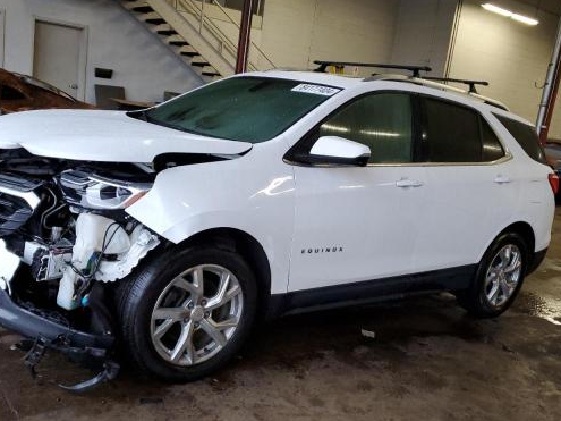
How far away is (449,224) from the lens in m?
3.73

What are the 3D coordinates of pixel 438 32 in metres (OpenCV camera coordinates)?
(4.78, -5.42, 16.96)

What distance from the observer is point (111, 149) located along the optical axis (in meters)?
2.45

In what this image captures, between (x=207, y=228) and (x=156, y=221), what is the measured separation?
0.85 ft

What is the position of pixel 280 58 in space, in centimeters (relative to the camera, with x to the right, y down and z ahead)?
(-1, -424, 1538)

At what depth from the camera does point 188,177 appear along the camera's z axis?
8.36 ft

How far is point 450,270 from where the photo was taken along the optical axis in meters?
3.90

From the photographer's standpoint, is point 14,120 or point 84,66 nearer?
point 14,120

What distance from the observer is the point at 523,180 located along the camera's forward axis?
4.27m

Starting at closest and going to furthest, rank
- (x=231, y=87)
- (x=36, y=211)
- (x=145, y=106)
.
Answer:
1. (x=36, y=211)
2. (x=231, y=87)
3. (x=145, y=106)

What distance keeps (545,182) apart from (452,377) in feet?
6.49

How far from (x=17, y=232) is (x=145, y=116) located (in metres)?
1.49

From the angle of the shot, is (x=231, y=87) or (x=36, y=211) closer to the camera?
(x=36, y=211)

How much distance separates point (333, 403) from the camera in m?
2.88

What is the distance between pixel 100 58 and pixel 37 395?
36.8 feet

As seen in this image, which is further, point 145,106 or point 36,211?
point 145,106

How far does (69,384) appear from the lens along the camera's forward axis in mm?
2674

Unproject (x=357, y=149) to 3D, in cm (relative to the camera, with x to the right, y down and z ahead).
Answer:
(38, -31, 277)

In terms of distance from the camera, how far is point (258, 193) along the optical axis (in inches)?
108

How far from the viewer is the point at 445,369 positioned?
3484 millimetres

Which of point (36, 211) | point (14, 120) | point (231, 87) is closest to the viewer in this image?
point (36, 211)

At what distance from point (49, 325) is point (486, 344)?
3.00 metres

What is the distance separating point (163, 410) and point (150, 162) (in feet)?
3.81
